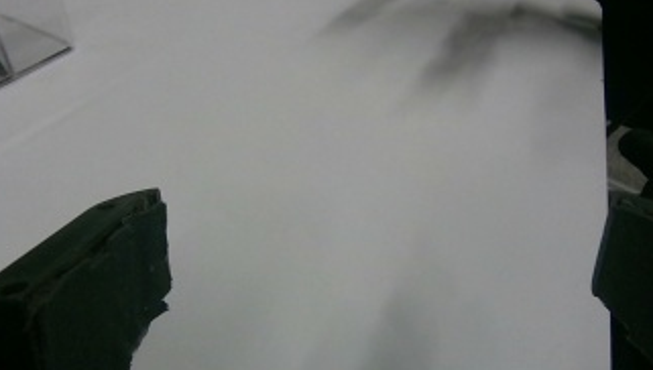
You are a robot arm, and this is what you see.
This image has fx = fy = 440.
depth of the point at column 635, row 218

Roughly 7.8 cm from the viewpoint.

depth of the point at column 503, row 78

Roughly 31.8 cm from the viewpoint.

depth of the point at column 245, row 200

Roughly 20.1 cm from the viewpoint.

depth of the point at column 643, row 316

Roughly 7.6 cm from the viewpoint.

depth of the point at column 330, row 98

Roughly 26.7 cm from the viewpoint.

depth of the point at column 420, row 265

Roughly 19.0 cm from the viewpoint.

